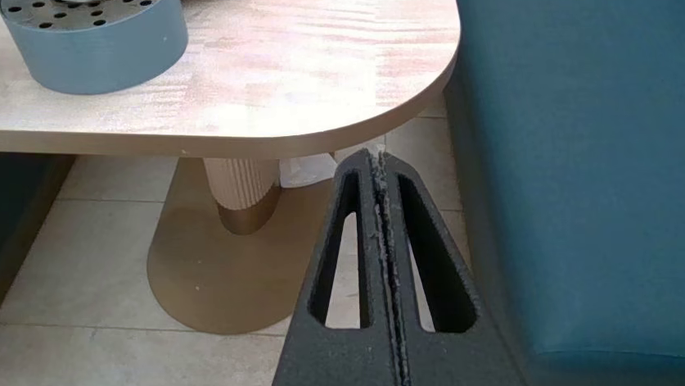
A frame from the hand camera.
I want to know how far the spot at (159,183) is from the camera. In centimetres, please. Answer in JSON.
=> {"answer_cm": 127.6}
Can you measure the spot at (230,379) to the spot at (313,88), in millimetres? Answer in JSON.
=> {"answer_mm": 762}
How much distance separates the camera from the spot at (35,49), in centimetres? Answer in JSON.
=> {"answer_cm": 33.9}
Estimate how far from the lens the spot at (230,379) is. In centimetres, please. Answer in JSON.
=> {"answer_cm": 97.1}
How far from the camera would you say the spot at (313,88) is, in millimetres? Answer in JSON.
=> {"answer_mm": 364}
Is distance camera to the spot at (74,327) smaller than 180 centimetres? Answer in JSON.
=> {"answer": true}
